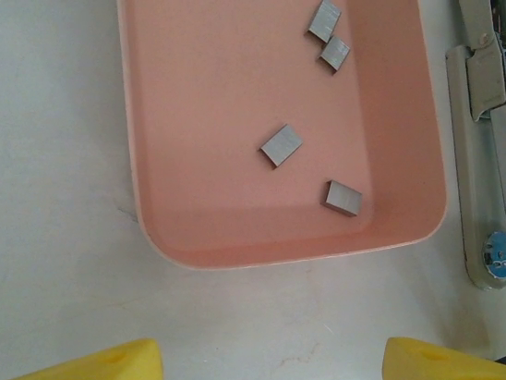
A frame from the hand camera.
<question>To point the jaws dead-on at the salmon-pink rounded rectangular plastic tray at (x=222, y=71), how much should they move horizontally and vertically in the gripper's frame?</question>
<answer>Left by 24 millimetres, up by 61 millimetres.</answer>
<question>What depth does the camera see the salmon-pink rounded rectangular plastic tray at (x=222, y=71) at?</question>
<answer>172 millimetres.</answer>
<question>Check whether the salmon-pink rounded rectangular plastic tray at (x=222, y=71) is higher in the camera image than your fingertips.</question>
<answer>Yes.</answer>
